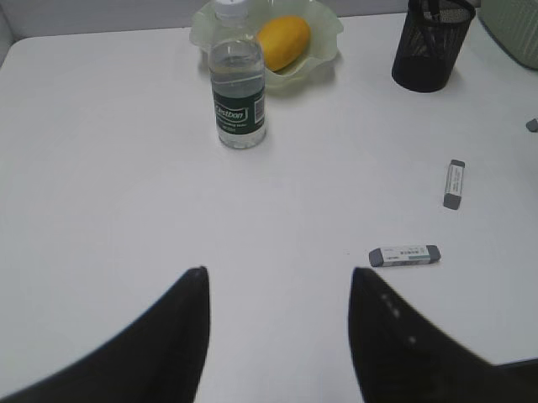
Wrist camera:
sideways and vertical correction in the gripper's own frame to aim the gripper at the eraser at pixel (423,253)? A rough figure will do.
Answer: Right 14 cm and down 13 cm
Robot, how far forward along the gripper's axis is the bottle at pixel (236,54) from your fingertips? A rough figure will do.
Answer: About 33 cm
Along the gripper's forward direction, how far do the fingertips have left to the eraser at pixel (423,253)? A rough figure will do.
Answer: About 25 cm
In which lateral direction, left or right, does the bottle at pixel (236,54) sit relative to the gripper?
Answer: Left
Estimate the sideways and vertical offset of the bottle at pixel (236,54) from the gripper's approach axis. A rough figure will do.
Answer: Left 4 cm and up 5 cm
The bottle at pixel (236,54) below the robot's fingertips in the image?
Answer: No
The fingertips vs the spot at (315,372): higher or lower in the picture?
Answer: Higher
